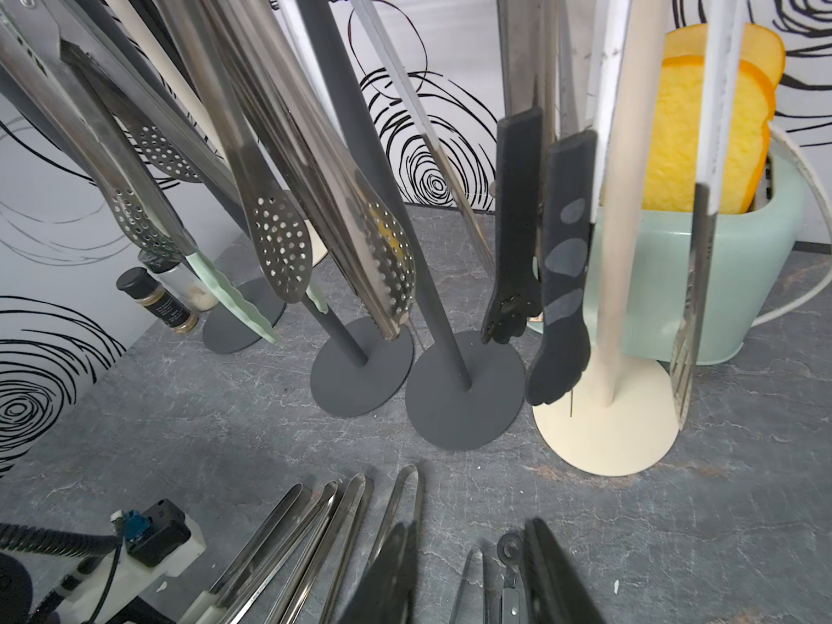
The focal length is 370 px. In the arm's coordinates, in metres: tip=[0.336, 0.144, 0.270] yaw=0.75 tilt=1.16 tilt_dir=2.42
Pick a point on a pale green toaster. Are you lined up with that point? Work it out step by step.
Pale green toaster: pixel (750, 251)
Spot straight below the gripper: (543, 615)
Offset right in the picture ≈ 0.177 m
Offset up in the picture ≈ 0.182 m
Picture right, in the arm's axes = (cos(yaw), sin(yaw)) = (cos(0.75), sin(0.75)) = (0.732, 0.682)
Picture up, in the arm's axes = (-sin(yaw), cos(yaw)) = (-0.682, 0.732)
Move = offset right · picture right + offset up · picture up = 0.177 · (0.732, 0.682) + 0.182 · (-0.682, 0.732) = (0.005, 0.254) m
Goal = tip + move = (0.336, 0.144) + (0.005, 0.254) = (0.341, 0.398) m
Distance to move = √(0.005² + 0.254²) = 0.254 m
Lined up (within 0.02 m)? 0.254 ≥ 0.02, so no
